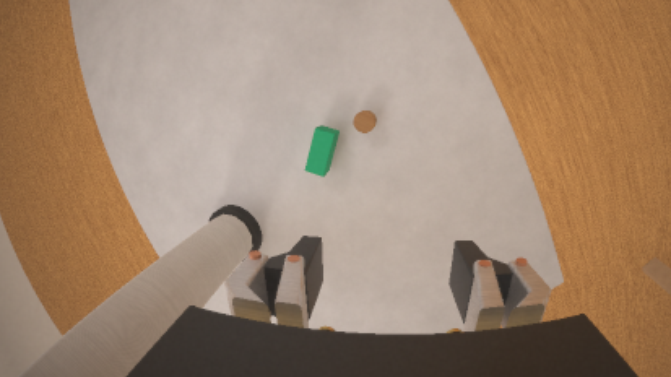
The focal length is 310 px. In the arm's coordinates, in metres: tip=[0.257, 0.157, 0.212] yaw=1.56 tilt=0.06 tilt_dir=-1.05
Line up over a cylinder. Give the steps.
Cylinder: at (364, 121)
Where the gripper would land: (395, 152)
Error right in the image ~ -0.038 m
Error up in the image ~ 0.041 m
Image right, in the arm's axes = (cos(yaw), sin(yaw)) = (cos(1.56), sin(1.56)) = (0.011, 1.000)
Image up, in the arm's axes = (-sin(yaw), cos(yaw)) = (-1.000, 0.011)
Move = error right * image right + error up * image up = -0.038 * (0.011, 1.000) + 0.041 * (-1.000, 0.011) = (-0.041, -0.038) m
Goal = tip + move = (0.257, 0.157) + (-0.041, -0.038) = (0.216, 0.119) m
Length of the move = sqrt((-0.041)**2 + (-0.038)**2) = 0.056 m
Lined up before the move (within 0.02 m)? 0.056 >= 0.02, so no
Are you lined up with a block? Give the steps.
Block: at (322, 150)
Where the gripper would land: (395, 152)
Error right in the image ~ -0.088 m
Error up in the image ~ 0.004 m
Image right, in the arm's axes = (cos(yaw), sin(yaw)) = (cos(1.56), sin(1.56)) = (0.011, 1.000)
Image up, in the arm's axes = (-sin(yaw), cos(yaw)) = (-1.000, 0.011)
Move = error right * image right + error up * image up = -0.088 * (0.011, 1.000) + 0.004 * (-1.000, 0.011) = (-0.005, -0.088) m
Goal = tip + move = (0.257, 0.157) + (-0.005, -0.088) = (0.252, 0.069) m
Length of the move = sqrt((-0.005)**2 + (-0.088)**2) = 0.088 m
Lined up (within 0.02 m)? 0.088 >= 0.02, so no
